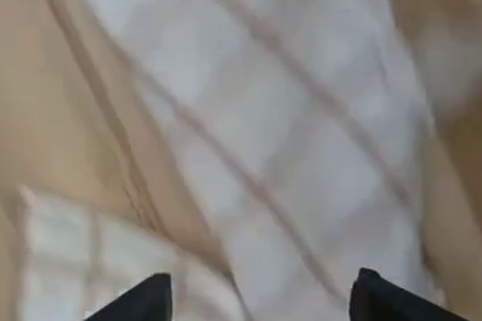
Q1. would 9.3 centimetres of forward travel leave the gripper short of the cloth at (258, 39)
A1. Yes

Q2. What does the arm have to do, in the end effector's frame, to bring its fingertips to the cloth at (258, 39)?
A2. 0.9 centimetres to the right, 5.8 centimetres up, 19.0 centimetres forward

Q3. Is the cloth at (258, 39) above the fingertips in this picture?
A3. Yes

